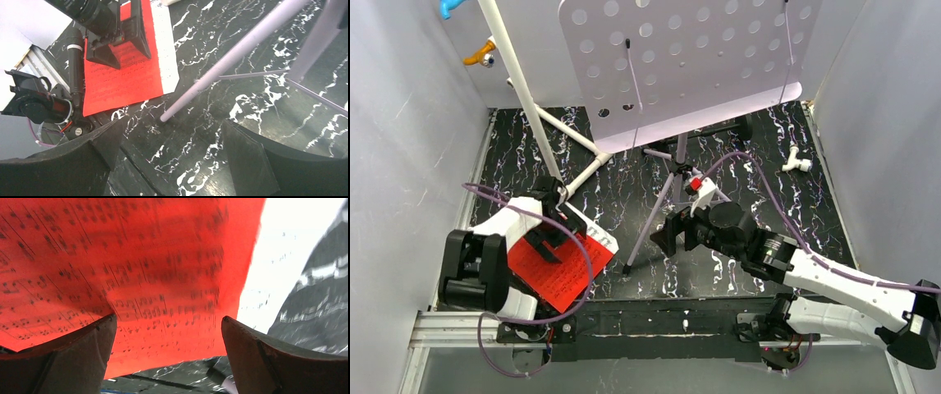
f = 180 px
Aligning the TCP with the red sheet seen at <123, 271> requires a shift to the left.
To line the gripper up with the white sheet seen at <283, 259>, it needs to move 7.9 cm to the right.
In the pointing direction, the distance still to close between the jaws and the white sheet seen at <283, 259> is 1.4 cm.
